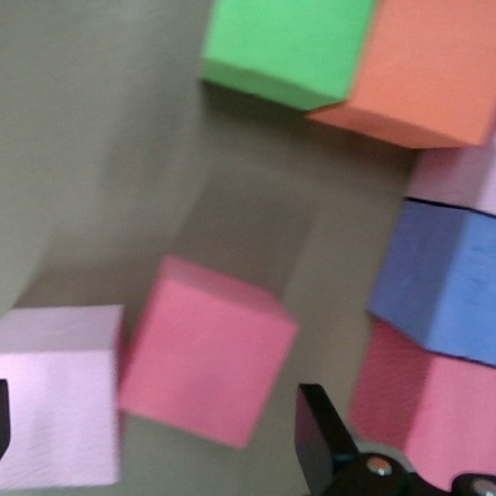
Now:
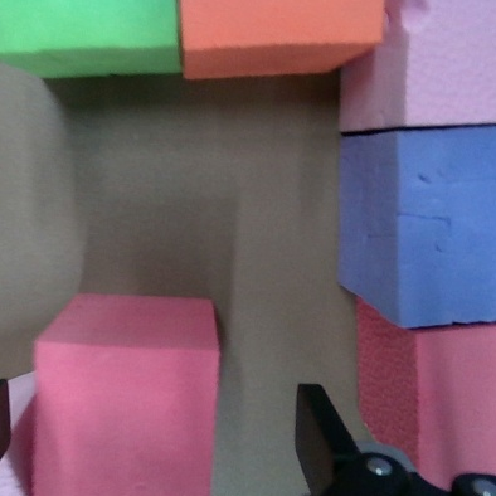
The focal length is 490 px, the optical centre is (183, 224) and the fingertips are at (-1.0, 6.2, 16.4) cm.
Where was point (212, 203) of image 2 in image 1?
[291, 218]
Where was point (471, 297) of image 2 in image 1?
[480, 342]
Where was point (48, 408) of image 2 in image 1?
[157, 332]
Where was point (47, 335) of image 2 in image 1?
[170, 276]
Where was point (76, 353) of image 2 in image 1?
[195, 296]
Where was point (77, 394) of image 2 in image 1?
[185, 327]
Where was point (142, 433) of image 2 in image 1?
[220, 370]
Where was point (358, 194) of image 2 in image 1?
[412, 246]
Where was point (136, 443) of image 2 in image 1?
[213, 377]
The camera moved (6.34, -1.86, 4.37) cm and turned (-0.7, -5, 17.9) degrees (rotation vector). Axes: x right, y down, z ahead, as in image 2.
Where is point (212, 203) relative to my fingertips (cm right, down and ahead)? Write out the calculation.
Match in image 1: (291, 218)
Lens distortion: small
With the camera's turn undone = (291, 218) rotated by (0.7, 5, -17.9) degrees = (328, 171)
Parallax in x = 328 - 212 = 116 px
Pixels from centre = 328 - 183 = 145 px
Depth = (focal length * move right - pixels from centre * move ahead) / parallax = (490 * 6.34 - 145 * 4.37) / 116 = (3106.6 - 633.65) / 116 = 2472.95 / 116 = 21.3 cm
Right of the camera = (x - centre x) * depth / focal length = (212 - 183) * 21.3 / 490 = 1.3 cm
Down from the camera = (y - centre y) * depth / focal length = (203 - 224) * 21.3 / 490 = -0.9 cm
Offset = (right, down, depth) - fingertips = (1.3, -0.9, 21.3) - (-1.0, 6.2, 16.4) = (2.3, -7.1, 4.9) cm
Would the fingertips close on that exact spot? no
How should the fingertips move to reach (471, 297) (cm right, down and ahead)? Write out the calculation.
Match in image 1: (480, 342)
Lens distortion: small
With the camera's turn undone = (480, 342) rotated by (0.7, 5, -17.9) degrees = (564, 233)
Parallax in x = 564 - 471 = 93 px
Pixels from centre = 564 - 183 = 381 px
Depth = (focal length * move right - pixels from centre * move ahead) / parallax = (490 * 6.34 - 381 * 4.37) / 93 = (3106.6 - 1664.97) / 93 = 1441.63 / 93 = 15.5 cm
Right of the camera: about 9.2 cm
Down from the camera: about 2.4 cm
Offset = (right, down, depth) - fingertips = (9.2, 2.4, 15.5) - (-1.0, 6.2, 16.4) = (10.2, -3.8, -0.9) cm
Would the fingertips close on that exact spot? no
